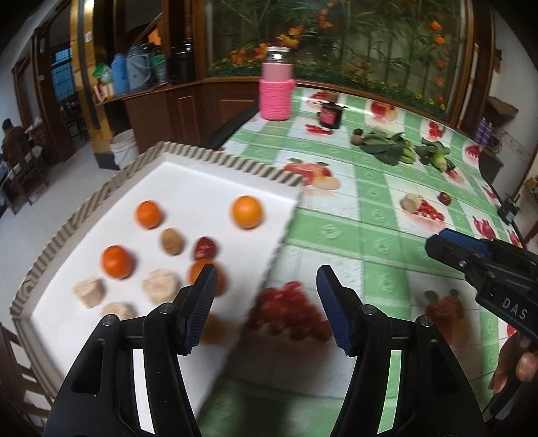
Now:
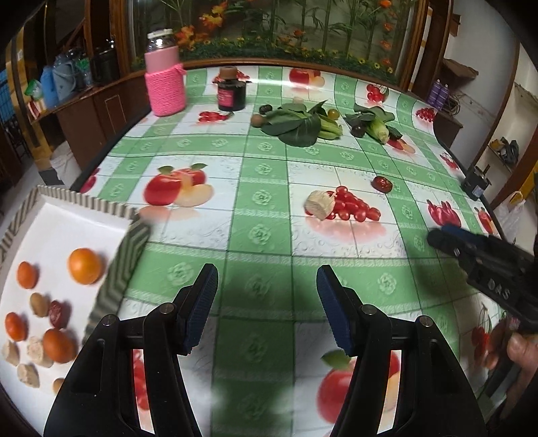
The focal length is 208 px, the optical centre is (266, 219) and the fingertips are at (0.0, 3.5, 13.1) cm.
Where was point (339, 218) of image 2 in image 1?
[421, 215]
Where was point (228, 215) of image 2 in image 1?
[355, 200]
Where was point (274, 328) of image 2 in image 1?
[395, 271]
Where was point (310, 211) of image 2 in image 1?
[405, 206]
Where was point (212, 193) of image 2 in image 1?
[340, 184]
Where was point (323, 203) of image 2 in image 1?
[416, 200]
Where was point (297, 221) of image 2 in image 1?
[397, 211]
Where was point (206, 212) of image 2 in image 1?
[339, 195]
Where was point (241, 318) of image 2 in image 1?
[376, 263]
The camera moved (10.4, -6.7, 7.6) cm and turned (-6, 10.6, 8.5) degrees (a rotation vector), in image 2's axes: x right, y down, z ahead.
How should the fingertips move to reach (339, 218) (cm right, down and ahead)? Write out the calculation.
Match in image 1: (421, 215)
Lens distortion: too large to triangulate
Depth ≈ 21.8 cm
Right of the camera ≈ 7.9 cm
Down from the camera ≈ -0.1 cm
Offset = (right, down, depth) - fingertips = (7.9, -0.1, 21.8) - (0.0, 3.5, 13.1) = (7.9, -3.6, 8.7) cm
Would the fingertips close on that exact spot? no
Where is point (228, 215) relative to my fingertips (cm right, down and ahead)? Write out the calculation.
Match in image 1: (355, 200)
Lens distortion: too large to triangulate
Depth ≈ 20.9 cm
Right of the camera = (x - centre x) × depth / focal length = (228 - 266) × 20.9 / 208 = -3.8 cm
Down from the camera = (y - centre y) × depth / focal length = (215 - 219) × 20.9 / 208 = -0.4 cm
Offset = (right, down, depth) - fingertips = (-3.8, -0.4, 20.9) - (0.0, 3.5, 13.1) = (-3.8, -3.9, 7.8) cm
Would the fingertips close on that exact spot? no
